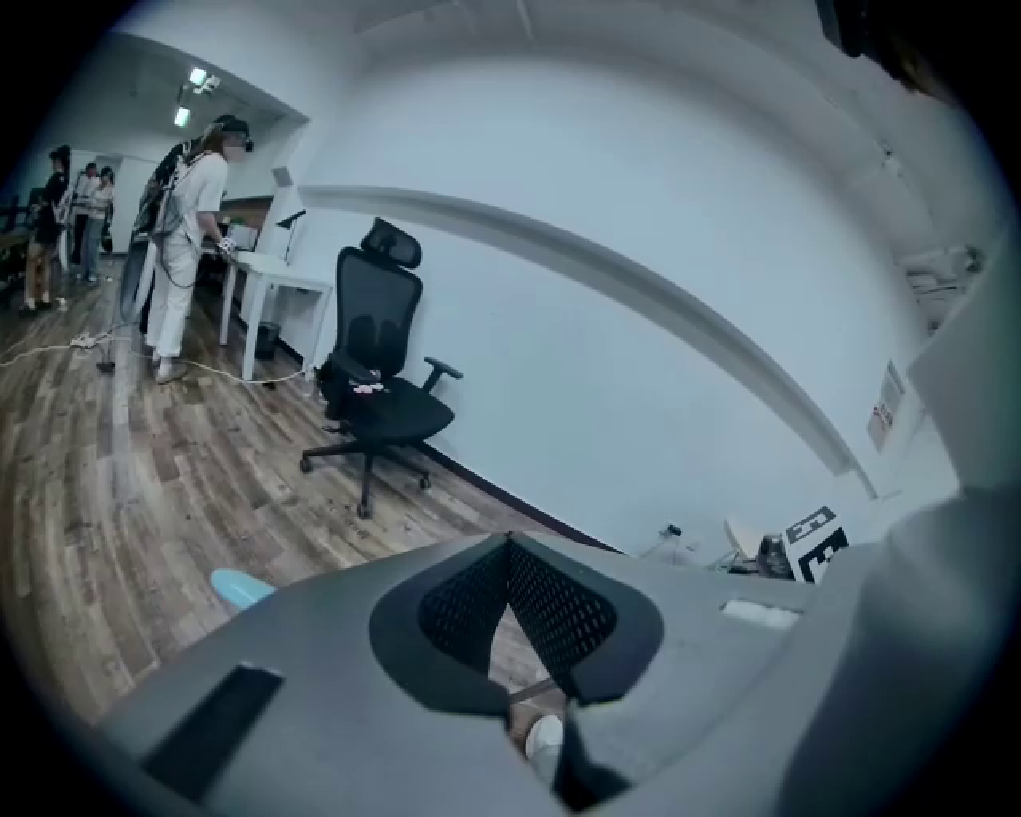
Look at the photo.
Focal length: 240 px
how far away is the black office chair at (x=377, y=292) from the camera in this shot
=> The depth of the black office chair at (x=377, y=292) is 1.002 metres.
